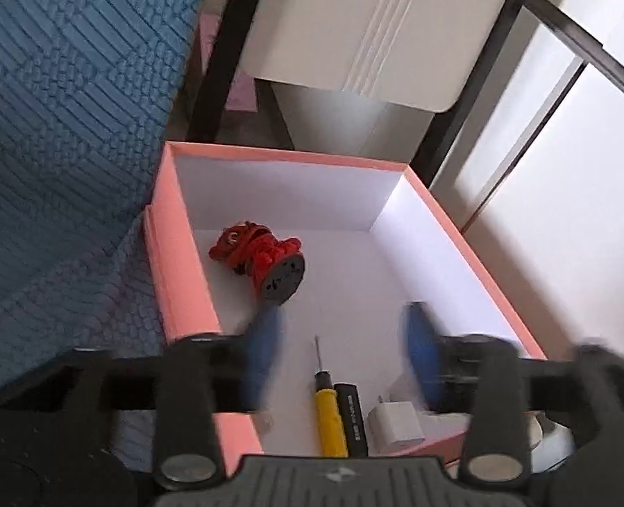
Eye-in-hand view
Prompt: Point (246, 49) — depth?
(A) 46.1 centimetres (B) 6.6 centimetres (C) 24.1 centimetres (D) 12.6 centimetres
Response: A

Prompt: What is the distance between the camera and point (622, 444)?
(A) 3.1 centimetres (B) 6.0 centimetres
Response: B

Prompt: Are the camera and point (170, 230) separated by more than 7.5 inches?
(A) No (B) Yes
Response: B

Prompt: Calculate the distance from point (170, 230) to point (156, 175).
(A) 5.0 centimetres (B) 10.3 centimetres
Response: B

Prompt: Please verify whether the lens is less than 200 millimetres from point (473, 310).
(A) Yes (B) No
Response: B

